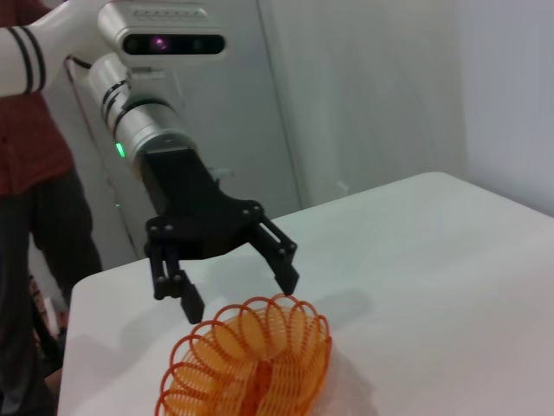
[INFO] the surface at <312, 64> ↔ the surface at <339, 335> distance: 43 inches
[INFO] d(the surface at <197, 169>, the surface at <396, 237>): 14 inches
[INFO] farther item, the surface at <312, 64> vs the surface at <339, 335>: the surface at <312, 64>
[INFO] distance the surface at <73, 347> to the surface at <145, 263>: 7 inches
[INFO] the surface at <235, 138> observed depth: 82 inches
